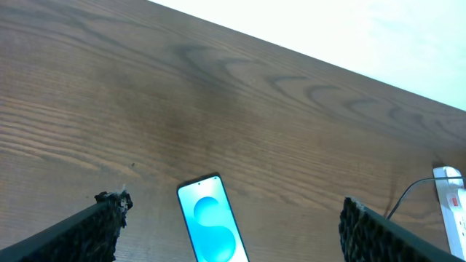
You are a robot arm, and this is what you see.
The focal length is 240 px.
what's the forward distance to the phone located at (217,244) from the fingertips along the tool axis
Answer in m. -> 0.178
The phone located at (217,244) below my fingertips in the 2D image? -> yes
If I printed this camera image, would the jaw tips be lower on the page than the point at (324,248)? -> no
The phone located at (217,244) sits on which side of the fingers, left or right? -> left
